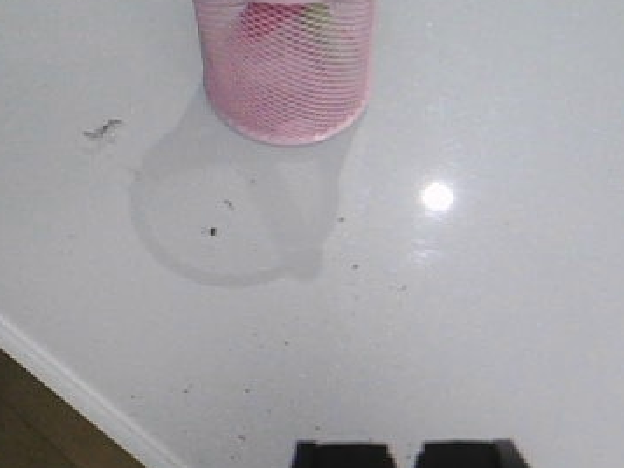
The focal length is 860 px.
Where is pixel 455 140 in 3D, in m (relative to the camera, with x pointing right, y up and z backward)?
(0.070, 0.046, -0.417)

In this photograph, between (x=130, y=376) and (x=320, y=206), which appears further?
(x=320, y=206)

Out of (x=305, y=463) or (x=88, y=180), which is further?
(x=88, y=180)

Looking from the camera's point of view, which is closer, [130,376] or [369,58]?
[130,376]

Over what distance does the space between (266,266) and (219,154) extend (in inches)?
2.47

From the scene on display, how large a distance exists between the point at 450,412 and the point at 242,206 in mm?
132

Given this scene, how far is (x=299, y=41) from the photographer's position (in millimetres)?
352

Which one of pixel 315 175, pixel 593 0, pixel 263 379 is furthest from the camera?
pixel 593 0

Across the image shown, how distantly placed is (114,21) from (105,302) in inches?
6.08

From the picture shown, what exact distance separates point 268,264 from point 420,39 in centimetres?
15.1

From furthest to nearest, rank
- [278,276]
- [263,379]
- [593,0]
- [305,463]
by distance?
[593,0] > [278,276] > [263,379] > [305,463]

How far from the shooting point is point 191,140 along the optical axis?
1.357ft

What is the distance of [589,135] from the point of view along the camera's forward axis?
42.1 centimetres

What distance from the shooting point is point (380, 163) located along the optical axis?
1.345 feet

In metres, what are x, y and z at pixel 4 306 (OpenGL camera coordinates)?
(-0.127, -0.030, -0.371)

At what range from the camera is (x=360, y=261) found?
384 millimetres

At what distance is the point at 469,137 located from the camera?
419 mm

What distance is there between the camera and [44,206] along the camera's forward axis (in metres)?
0.39

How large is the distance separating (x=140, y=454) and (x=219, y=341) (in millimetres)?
55

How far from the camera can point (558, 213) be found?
39.8 cm

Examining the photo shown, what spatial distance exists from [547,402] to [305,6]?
18.8 centimetres

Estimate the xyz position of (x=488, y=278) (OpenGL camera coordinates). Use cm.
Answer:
(7.9, -2.0, -38.1)

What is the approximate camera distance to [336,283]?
1.241 ft
